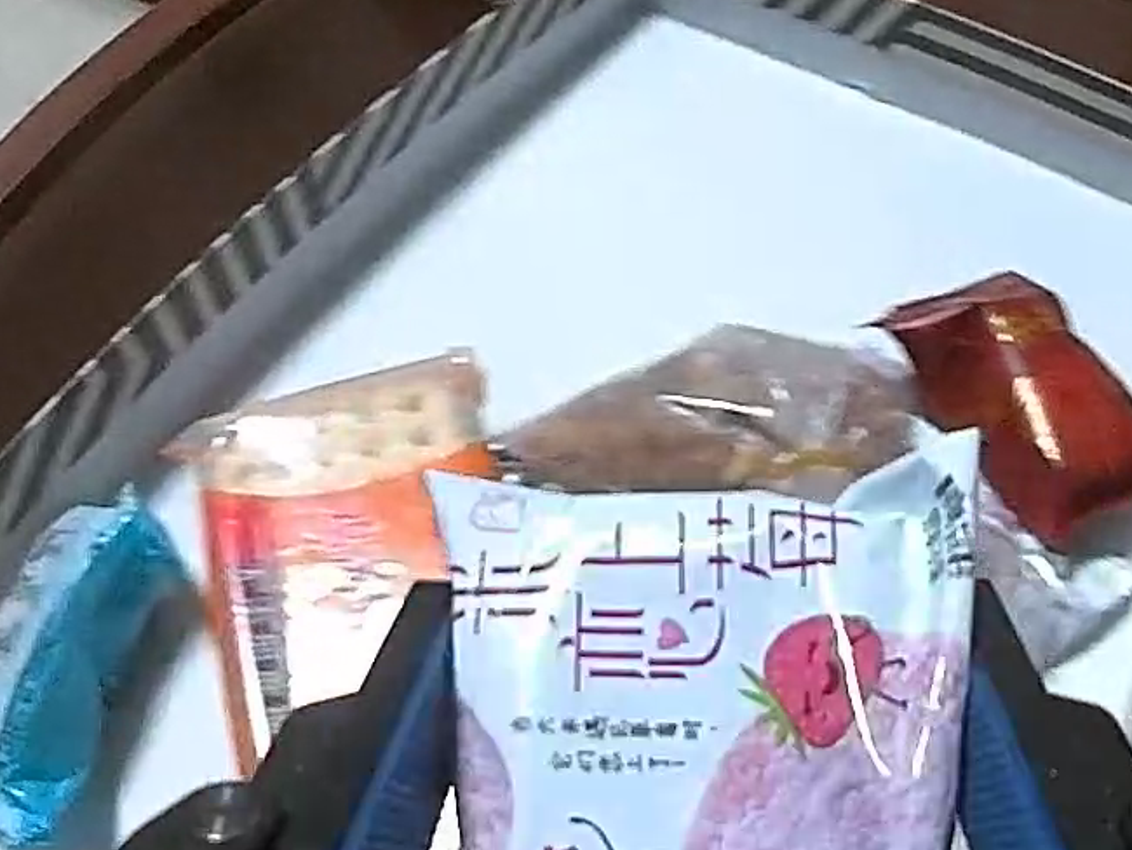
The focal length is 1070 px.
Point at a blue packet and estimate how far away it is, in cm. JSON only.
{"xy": [65, 664], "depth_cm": 17.2}
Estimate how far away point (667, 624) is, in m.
0.107
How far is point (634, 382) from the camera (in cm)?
20.1
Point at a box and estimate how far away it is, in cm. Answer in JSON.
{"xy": [431, 105], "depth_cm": 27.6}
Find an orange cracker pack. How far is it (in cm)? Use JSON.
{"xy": [317, 525], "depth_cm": 17.8}
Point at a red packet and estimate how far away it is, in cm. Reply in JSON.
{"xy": [1033, 394], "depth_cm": 21.9}
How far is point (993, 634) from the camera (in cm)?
10.6
